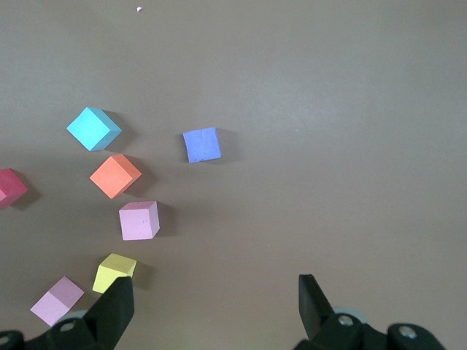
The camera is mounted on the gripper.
How far should you strafe to line up with the orange block @ column 114, row 176? Use a full sentence.
I need to move sideways to line up with the orange block @ column 114, row 176, and the move is 21.8 cm left.
Along the approach direction, how far is the small pink block @ column 139, row 215 past the fingertips? Use a full sentence.
The approach depth from the fingertips to the small pink block @ column 139, row 215 is about 38.6 cm.
How far does the arm still need to advance before the fingertips are even with the orange block @ column 114, row 176? Use a full sentence.
The forward distance from the fingertips along the gripper's axis to the orange block @ column 114, row 176 is 38.3 cm.
